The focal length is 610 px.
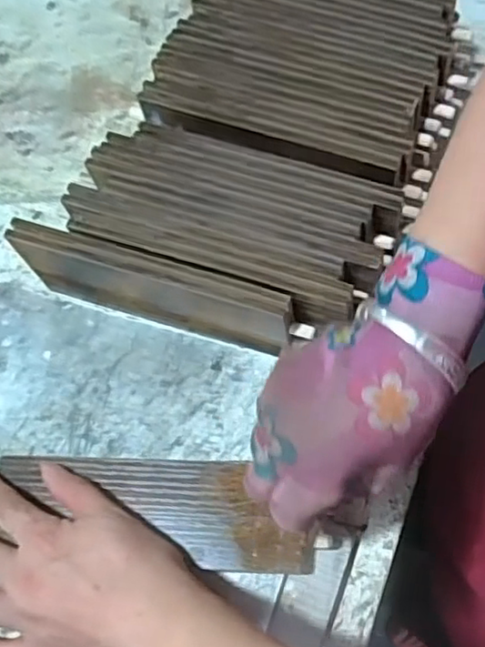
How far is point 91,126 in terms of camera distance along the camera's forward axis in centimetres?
56.2

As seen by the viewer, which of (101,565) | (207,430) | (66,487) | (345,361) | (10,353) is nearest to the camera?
(345,361)

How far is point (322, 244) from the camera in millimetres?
392

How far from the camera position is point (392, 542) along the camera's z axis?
1.167 ft

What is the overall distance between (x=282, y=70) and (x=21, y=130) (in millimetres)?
228

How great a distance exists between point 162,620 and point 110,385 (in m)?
0.179

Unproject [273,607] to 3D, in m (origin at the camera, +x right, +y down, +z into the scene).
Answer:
(0.018, 0.167, 0.338)

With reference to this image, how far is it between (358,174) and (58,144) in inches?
10.35

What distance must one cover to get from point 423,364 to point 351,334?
1.51 inches

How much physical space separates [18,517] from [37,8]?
476mm

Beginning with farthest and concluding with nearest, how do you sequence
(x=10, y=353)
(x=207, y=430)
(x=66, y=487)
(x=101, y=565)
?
(x=10, y=353) > (x=207, y=430) > (x=66, y=487) > (x=101, y=565)

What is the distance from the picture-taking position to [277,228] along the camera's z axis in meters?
0.400

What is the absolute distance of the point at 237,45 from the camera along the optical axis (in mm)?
486

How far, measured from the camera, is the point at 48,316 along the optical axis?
45.8 centimetres

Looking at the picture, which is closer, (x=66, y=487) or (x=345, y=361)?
(x=345, y=361)

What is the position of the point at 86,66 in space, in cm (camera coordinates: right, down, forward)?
(-12.2, -20.6, 59.4)

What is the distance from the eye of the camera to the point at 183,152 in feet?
1.463

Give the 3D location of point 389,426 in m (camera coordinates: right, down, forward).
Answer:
(0.066, 0.047, 0.265)

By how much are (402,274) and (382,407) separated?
0.213 ft

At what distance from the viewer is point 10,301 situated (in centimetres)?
46.9

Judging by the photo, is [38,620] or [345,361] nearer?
[345,361]

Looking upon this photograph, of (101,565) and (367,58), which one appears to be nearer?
(101,565)

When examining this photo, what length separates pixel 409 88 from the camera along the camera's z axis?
0.445 metres
